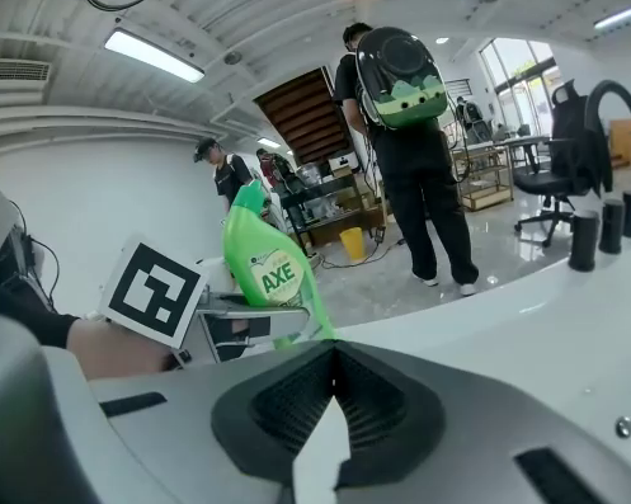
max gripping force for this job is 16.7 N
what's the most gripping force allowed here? 16.7 N
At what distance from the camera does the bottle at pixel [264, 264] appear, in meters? 0.21m
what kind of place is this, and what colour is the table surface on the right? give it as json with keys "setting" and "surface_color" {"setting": "indoor workshop or lab", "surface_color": "white"}
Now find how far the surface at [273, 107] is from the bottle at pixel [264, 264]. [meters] 3.78m
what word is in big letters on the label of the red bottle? the bottle is actually green, and the big word on its label is axe.
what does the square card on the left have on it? it has a blocky black and white marker pattern on it.
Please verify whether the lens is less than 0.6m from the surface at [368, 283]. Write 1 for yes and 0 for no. 0
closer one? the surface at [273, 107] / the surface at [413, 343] The surface at [413, 343]
